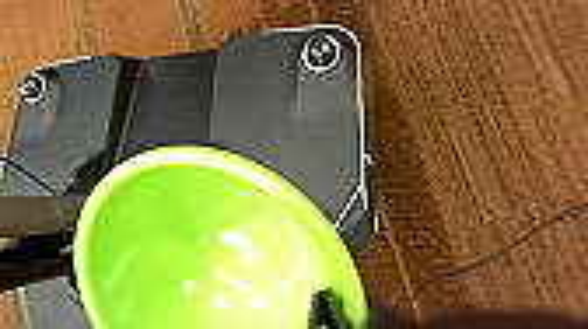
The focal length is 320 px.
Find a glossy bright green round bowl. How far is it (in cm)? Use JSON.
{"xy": [208, 250], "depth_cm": 16.8}
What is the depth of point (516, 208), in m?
0.63
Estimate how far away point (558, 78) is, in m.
0.64
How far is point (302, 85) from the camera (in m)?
0.45
